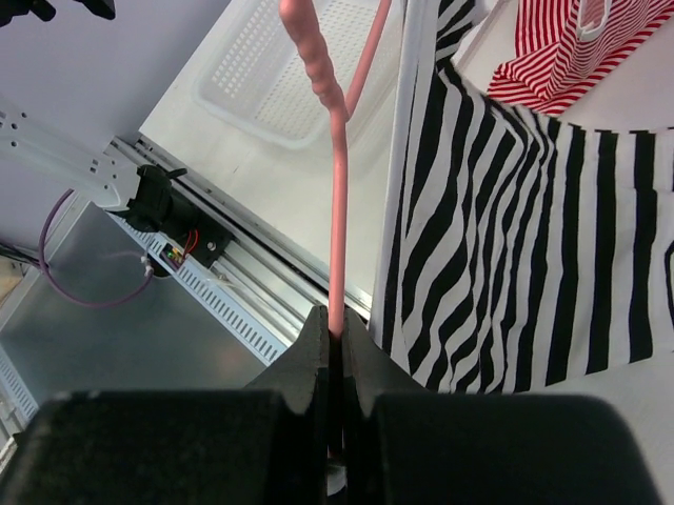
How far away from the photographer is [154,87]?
2.797ft

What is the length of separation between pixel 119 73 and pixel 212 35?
0.195 m

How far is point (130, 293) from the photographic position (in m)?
0.712

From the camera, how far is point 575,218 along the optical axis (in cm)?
48.5

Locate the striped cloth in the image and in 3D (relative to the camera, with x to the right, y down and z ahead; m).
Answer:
[515,263], at (0.208, 0.008, 0.489)

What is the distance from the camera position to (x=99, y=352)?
0.702m

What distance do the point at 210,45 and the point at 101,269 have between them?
48.6cm

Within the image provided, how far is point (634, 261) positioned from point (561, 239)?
76mm

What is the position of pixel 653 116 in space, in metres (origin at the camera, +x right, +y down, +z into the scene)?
(0.372, -0.168, 0.485)

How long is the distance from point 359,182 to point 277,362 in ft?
1.742

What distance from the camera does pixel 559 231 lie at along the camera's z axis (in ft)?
1.601

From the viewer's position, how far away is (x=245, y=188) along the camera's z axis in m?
0.682

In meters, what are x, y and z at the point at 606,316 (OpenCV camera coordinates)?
(0.290, 0.065, 0.447)

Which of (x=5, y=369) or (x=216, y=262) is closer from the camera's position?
(x=216, y=262)

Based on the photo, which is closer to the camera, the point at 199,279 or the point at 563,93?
the point at 563,93

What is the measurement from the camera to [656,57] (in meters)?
0.502

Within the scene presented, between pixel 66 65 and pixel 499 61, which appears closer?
pixel 499 61

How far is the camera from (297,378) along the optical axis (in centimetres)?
8.1
